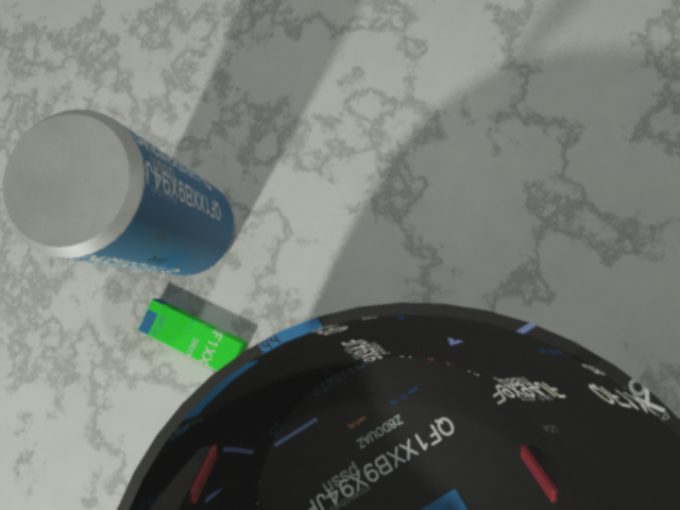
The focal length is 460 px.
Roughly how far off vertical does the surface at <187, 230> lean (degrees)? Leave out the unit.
0
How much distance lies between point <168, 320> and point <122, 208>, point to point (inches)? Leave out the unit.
5.0
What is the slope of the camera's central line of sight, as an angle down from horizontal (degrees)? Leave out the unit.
81
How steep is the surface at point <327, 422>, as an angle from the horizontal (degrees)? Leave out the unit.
0
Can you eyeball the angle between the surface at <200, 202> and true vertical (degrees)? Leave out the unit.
0
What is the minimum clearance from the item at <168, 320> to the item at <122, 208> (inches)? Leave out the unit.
0.7
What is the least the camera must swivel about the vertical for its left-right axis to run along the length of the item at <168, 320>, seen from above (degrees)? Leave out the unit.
25
